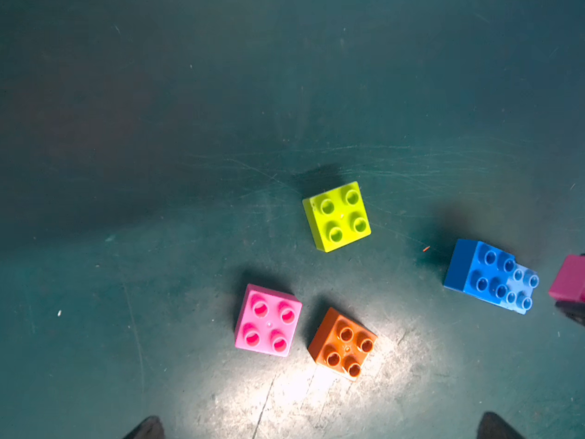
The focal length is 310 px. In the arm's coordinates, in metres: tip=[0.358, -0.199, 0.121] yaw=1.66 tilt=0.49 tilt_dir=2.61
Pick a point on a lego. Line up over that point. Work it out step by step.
Lego: pixel (272, 309)
Going straight down, the gripper lands at: (278, 311)
Gap right in the picture ~ -0.003 m
Gap up in the picture ~ 0.001 m
Picture right, in the arm's axes = (cos(yaw), sin(yaw)) = (cos(1.66), sin(1.66)) = (-0.089, 0.996)
Picture up, in the arm's axes = (-sin(yaw), cos(yaw)) = (-0.996, -0.089)
Move = gap right * picture right + gap up * picture up = -0.003 * (-0.089, 0.996) + 0.001 * (-0.996, -0.089) = (-0.001, -0.003) m
New position = tip + move = (0.358, -0.199) + (-0.001, -0.003) = (0.357, -0.202) m
Length of the move = sqrt((-0.001)**2 + (-0.003)**2) = 0.003 m
Lined up already (within 0.02 m)? 0.003 < 0.02, so yes
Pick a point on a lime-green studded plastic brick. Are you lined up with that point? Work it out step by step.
Lime-green studded plastic brick: pixel (334, 210)
Going straight down, the gripper lands at: (278, 311)
Gap right in the picture ~ 0.033 m
Gap up in the picture ~ 0.053 m
Picture right, in the arm's axes = (cos(yaw), sin(yaw)) = (cos(1.66), sin(1.66)) = (-0.089, 0.996)
Picture up, in the arm's axes = (-sin(yaw), cos(yaw)) = (-0.996, -0.089)
Move = gap right * picture right + gap up * picture up = 0.033 * (-0.089, 0.996) + 0.053 * (-0.996, -0.089) = (-0.056, 0.028) m
New position = tip + move = (0.358, -0.199) + (-0.056, 0.028) = (0.302, -0.171) m
Length of the move = sqrt((-0.056)**2 + 0.028**2) = 0.063 m
Lined up (within 0.02 m)? 0.063 >= 0.02, so no
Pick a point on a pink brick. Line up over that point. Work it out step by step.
Pink brick: pixel (584, 282)
Going straight down, the gripper lands at: (278, 311)
Gap right in the picture ~ 0.196 m
Gap up in the picture ~ 0.008 m
Picture right, in the arm's axes = (cos(yaw), sin(yaw)) = (cos(1.66), sin(1.66)) = (-0.089, 0.996)
Picture up, in the arm's axes = (-sin(yaw), cos(yaw)) = (-0.996, -0.089)
Move = gap right * picture right + gap up * picture up = 0.196 * (-0.089, 0.996) + 0.008 * (-0.996, -0.089) = (-0.025, 0.195) m
New position = tip + move = (0.358, -0.199) + (-0.025, 0.195) = (0.333, -0.004) m
Length of the move = sqrt((-0.025)**2 + 0.195**2) = 0.197 m
Lined up already (within 0.02 m)? 0.197 >= 0.02, so no
